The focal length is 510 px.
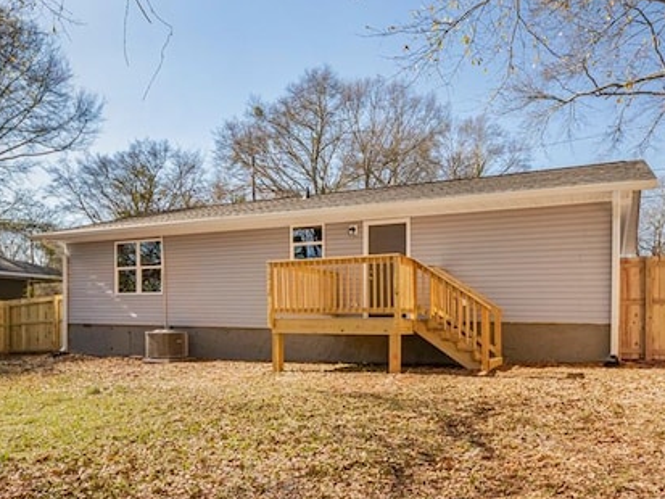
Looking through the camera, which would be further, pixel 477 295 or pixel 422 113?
pixel 422 113

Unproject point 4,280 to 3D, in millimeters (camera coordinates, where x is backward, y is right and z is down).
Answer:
(-18255, -11401, 1127)

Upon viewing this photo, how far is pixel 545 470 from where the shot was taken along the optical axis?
10.9ft

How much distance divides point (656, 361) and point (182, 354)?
8712mm

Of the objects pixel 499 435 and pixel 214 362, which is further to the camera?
pixel 214 362

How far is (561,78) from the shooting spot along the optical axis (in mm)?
9394

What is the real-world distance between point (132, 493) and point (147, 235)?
29.1ft

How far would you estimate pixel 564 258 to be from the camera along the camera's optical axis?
7.96 m

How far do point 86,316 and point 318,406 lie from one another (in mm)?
9020

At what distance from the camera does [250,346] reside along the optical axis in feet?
34.2

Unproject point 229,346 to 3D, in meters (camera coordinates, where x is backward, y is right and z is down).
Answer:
(-10.66, -2.14, 2.05)

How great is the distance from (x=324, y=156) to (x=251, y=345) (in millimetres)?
11900

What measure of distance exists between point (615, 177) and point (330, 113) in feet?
47.9

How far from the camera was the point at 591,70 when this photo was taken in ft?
29.3

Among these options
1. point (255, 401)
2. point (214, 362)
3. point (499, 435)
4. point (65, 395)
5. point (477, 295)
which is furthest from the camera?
point (214, 362)

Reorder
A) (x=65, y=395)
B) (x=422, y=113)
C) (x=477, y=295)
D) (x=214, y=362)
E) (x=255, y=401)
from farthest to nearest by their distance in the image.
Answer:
(x=422, y=113) > (x=214, y=362) > (x=477, y=295) > (x=65, y=395) > (x=255, y=401)

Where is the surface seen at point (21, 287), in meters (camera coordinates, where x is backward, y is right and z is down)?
(-19.03, -11.27, 1.41)

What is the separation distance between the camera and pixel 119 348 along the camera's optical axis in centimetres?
1191

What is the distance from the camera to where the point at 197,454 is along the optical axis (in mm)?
4061

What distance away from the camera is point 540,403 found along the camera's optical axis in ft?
16.9

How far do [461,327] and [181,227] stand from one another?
6258 millimetres

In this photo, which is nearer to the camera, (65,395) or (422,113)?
(65,395)

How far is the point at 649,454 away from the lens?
3.47 metres
